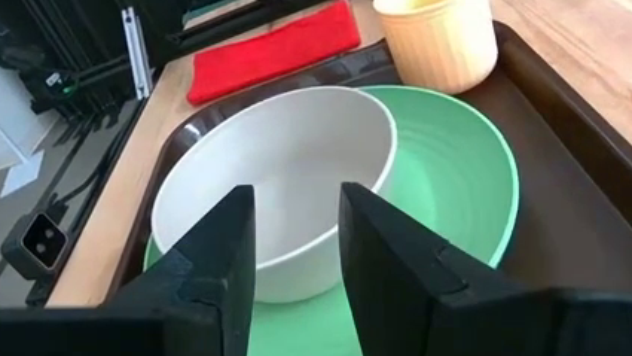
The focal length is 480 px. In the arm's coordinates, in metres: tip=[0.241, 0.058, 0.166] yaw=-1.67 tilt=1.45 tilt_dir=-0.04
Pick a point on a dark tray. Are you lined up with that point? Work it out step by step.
Dark tray: pixel (614, 233)
Where the gripper would land if lowered straight down: below the image
Gap right in the image ≈ 0.121 m
Gap up in the image ≈ 0.108 m
Image right, in the arm's axes = (cos(yaw), sin(yaw)) = (cos(-1.67), sin(-1.67)) = (-0.099, -0.995)
Image up, in the arm's axes = (-sin(yaw), cos(yaw)) = (0.995, -0.099)
Move = gap right * image right + gap up * image up = 0.121 * (-0.099, -0.995) + 0.108 * (0.995, -0.099) = (0.095, -0.131) m
Target = tip + move = (0.241, 0.058) + (0.095, -0.131) = (0.336, -0.073) m
Length of the move = sqrt(0.095^2 + (-0.131)^2) = 0.162 m
Lined up (within 0.02 m)? 0.162 >= 0.02, so no
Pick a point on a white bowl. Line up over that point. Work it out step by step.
White bowl: pixel (310, 140)
Where the gripper would land if lowered straight down: below the image
Gap right in the image ≈ -0.022 m
Gap up in the image ≈ 0.243 m
Image right, in the arm's axes = (cos(yaw), sin(yaw)) = (cos(-1.67), sin(-1.67)) = (-0.099, -0.995)
Image up, in the arm's axes = (-sin(yaw), cos(yaw)) = (0.995, -0.099)
Move = gap right * image right + gap up * image up = -0.022 * (-0.099, -0.995) + 0.243 * (0.995, -0.099) = (0.244, -0.002) m
Target = tip + move = (0.241, 0.058) + (0.244, -0.002) = (0.485, 0.056) m
Length of the move = sqrt(0.244^2 + (-0.002)^2) = 0.244 m
Lined up before the move (within 0.02 m)? 0.244 >= 0.02, so no
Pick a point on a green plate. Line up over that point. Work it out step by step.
Green plate: pixel (455, 191)
Where the gripper would land if lowered straight down: below the image
Gap right in the image ≈ 0.059 m
Gap up in the image ≈ 0.162 m
Image right, in the arm's axes = (cos(yaw), sin(yaw)) = (cos(-1.67), sin(-1.67)) = (-0.099, -0.995)
Image up, in the arm's axes = (-sin(yaw), cos(yaw)) = (0.995, -0.099)
Move = gap right * image right + gap up * image up = 0.059 * (-0.099, -0.995) + 0.162 * (0.995, -0.099) = (0.155, -0.075) m
Target = tip + move = (0.241, 0.058) + (0.155, -0.075) = (0.396, -0.017) m
Length of the move = sqrt(0.155^2 + (-0.075)^2) = 0.172 m
Lined up before the move (within 0.02 m)? 0.172 >= 0.02, so no
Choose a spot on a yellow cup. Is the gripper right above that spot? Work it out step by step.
Yellow cup: pixel (426, 49)
Where the gripper would land if lowered straight down: below the image
Gap right in the image ≈ 0.090 m
Gap up in the image ≈ 0.277 m
Image right, in the arm's axes = (cos(yaw), sin(yaw)) = (cos(-1.67), sin(-1.67)) = (-0.099, -0.995)
Image up, in the arm's axes = (-sin(yaw), cos(yaw)) = (0.995, -0.099)
Move = gap right * image right + gap up * image up = 0.090 * (-0.099, -0.995) + 0.277 * (0.995, -0.099) = (0.267, -0.117) m
Target = tip + move = (0.241, 0.058) + (0.267, -0.117) = (0.508, -0.059) m
Length of the move = sqrt(0.267^2 + (-0.117)^2) = 0.292 m
Lined up (within 0.02 m)? 0.292 >= 0.02, so no
